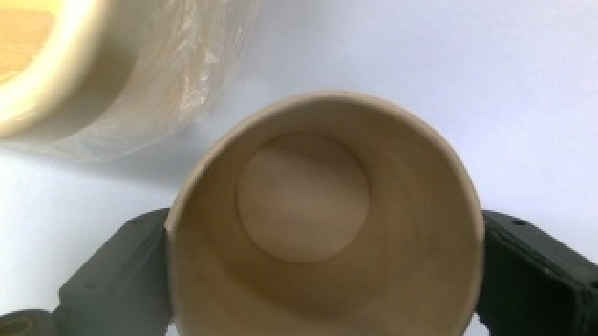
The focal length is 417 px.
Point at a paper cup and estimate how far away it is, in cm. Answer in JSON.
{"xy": [326, 256], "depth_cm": 18.4}
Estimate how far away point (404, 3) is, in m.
0.212
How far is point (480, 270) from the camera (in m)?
0.091
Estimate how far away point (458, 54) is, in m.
0.216
